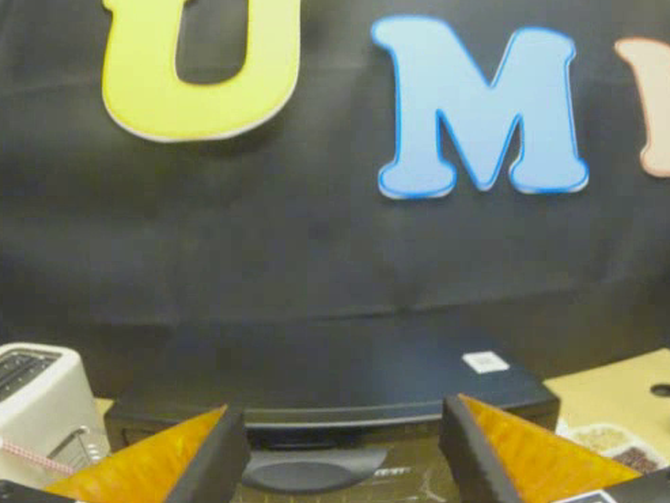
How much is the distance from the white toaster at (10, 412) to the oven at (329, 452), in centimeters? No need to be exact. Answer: approximately 29 centimeters
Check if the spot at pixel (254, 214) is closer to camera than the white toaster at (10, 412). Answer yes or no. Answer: no
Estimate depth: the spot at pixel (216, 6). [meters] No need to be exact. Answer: approximately 0.57 meters
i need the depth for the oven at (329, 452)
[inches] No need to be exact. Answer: approximately 11 inches
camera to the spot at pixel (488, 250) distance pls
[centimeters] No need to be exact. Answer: approximately 62 centimeters
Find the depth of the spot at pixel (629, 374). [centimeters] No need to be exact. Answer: approximately 61 centimeters
